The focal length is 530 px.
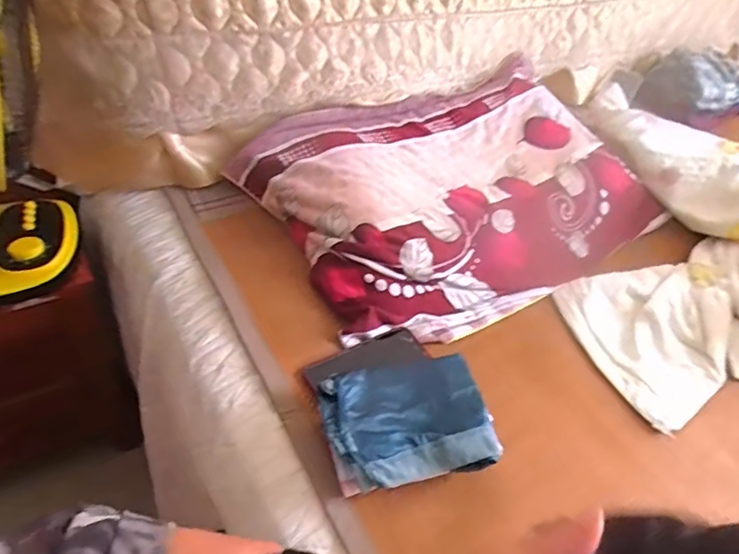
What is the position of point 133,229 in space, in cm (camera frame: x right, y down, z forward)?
(-35.6, -7.2, 80.4)

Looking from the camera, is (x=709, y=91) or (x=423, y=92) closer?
(x=423, y=92)

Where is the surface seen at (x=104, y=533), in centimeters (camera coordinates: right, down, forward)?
(-13.9, 13.5, 28.1)

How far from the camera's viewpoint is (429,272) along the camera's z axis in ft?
2.473

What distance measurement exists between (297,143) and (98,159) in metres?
0.315

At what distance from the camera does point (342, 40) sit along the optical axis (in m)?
0.862

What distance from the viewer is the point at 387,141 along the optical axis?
886 mm

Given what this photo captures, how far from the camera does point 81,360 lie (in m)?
0.895

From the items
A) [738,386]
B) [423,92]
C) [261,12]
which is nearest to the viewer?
[738,386]

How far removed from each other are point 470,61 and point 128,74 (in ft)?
2.005

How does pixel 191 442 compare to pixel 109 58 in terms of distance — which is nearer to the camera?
pixel 191 442

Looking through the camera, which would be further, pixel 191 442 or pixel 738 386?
pixel 738 386

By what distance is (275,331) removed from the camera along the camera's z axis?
0.698 metres

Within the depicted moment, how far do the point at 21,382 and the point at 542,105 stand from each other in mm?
1010

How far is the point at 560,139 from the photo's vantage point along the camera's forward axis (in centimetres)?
95.6

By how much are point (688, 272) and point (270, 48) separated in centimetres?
72.8

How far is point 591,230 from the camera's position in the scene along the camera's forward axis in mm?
901

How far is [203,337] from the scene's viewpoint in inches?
27.02

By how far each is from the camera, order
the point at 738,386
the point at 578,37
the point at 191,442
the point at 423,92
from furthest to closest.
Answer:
the point at 578,37, the point at 423,92, the point at 738,386, the point at 191,442

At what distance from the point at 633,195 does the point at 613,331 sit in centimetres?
30.2

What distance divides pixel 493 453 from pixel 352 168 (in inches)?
18.29

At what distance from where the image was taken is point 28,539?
10.41 inches

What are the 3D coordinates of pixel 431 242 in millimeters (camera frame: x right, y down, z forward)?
(89, -49, 766)
